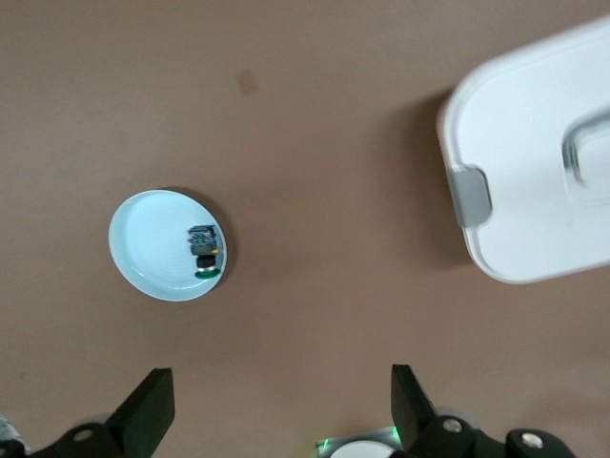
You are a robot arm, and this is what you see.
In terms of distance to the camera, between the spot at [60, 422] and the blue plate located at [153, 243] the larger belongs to the spot at [60, 422].
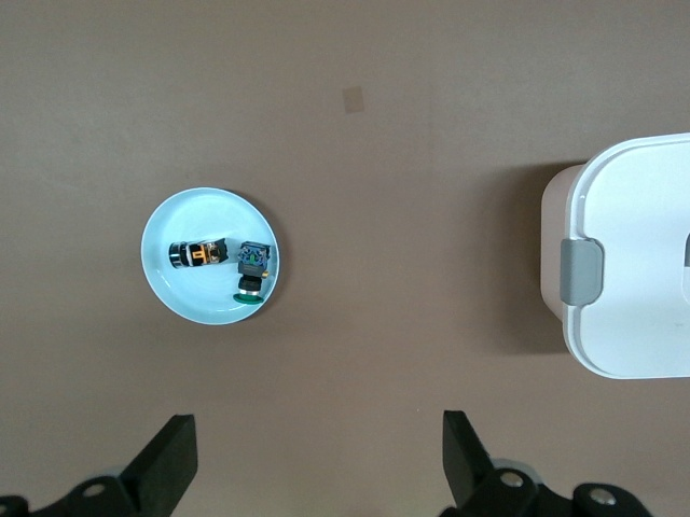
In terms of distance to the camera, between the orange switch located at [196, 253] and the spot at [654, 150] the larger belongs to the orange switch located at [196, 253].
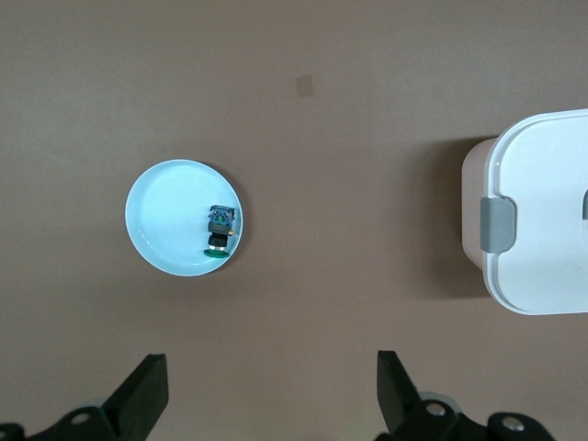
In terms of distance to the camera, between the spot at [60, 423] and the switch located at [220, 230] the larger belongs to the switch located at [220, 230].
